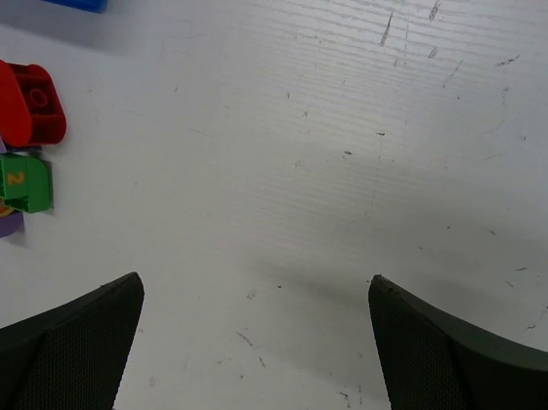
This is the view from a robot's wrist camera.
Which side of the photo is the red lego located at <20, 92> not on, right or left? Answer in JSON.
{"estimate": "right"}
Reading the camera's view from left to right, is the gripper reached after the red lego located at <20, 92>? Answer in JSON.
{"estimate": "yes"}
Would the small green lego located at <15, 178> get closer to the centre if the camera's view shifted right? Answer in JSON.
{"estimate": "no"}
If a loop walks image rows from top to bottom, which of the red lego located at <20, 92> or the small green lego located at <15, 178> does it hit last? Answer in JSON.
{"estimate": "the small green lego"}
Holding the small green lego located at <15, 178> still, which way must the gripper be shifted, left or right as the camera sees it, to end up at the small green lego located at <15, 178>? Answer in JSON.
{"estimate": "left"}
